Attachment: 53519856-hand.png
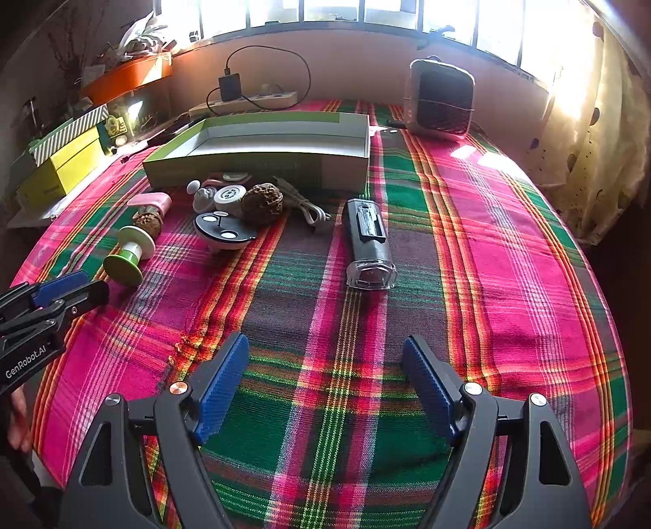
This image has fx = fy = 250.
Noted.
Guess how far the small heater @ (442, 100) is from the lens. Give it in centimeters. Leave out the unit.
27.9
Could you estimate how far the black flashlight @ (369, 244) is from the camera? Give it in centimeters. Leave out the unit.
13.9
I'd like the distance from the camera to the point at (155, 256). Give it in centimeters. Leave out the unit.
16.2
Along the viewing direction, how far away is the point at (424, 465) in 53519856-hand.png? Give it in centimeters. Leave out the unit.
8.1
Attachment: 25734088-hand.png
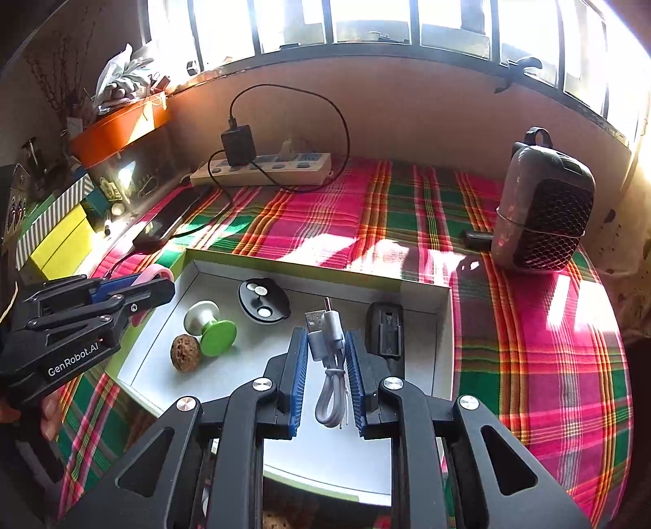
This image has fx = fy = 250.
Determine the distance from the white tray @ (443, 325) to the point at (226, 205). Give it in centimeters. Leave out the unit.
32.4
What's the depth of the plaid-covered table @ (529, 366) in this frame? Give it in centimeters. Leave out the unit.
14.4
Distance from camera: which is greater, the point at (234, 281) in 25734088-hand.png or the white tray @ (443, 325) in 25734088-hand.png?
point at (234, 281) in 25734088-hand.png
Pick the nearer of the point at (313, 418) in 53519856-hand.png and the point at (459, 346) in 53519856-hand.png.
point at (313, 418) in 53519856-hand.png
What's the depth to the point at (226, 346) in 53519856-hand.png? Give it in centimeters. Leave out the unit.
9.8
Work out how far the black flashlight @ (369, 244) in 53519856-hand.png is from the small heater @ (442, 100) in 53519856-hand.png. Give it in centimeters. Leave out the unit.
32.0
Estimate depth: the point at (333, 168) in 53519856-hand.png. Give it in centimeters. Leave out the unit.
19.4
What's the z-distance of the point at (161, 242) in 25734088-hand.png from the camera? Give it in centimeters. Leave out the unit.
28.5
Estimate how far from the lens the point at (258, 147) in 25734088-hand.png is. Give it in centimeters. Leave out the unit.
45.2
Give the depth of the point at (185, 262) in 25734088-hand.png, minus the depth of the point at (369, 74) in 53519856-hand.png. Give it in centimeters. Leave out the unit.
-22.7
